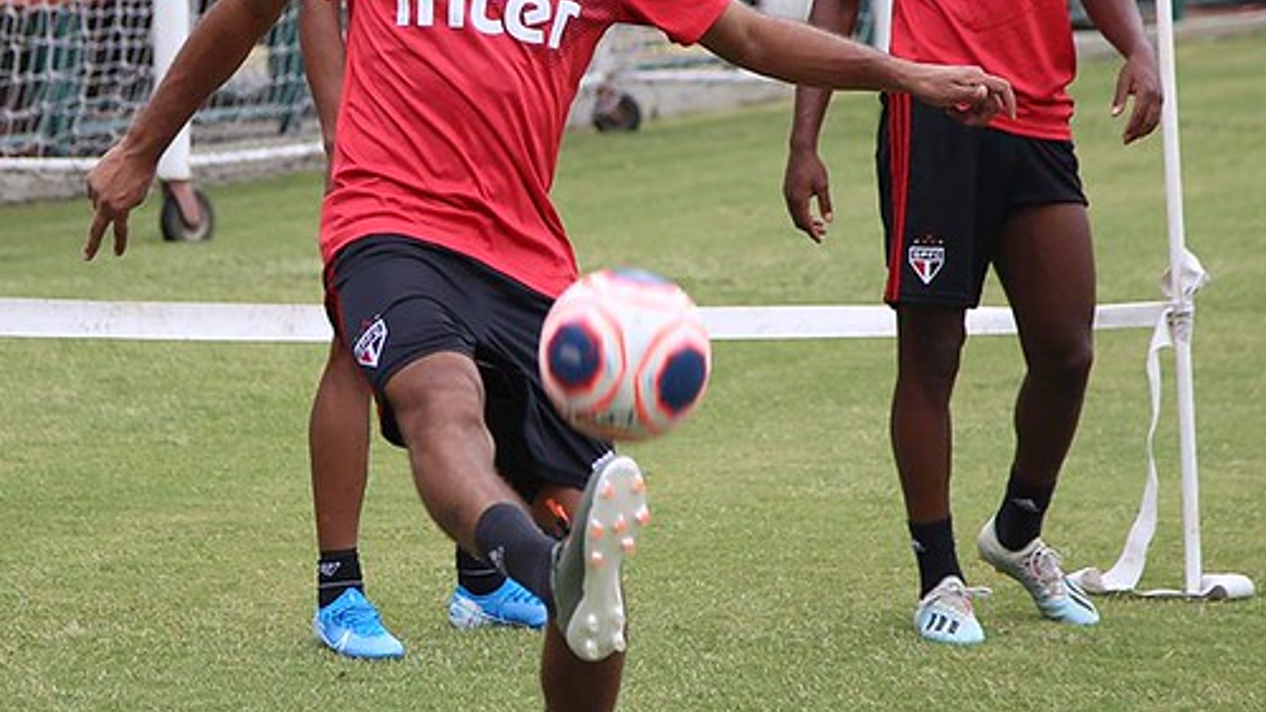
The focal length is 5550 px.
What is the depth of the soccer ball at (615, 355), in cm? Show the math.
Edge pixels: (625, 268), (625, 442)
Real span: about 26.0 cm
Span in pixels = 442 - 268 = 174 px
Distance from the camera = focal length * real span / span in pixels = 5550 * 26.0 / 174 = 829.3 cm
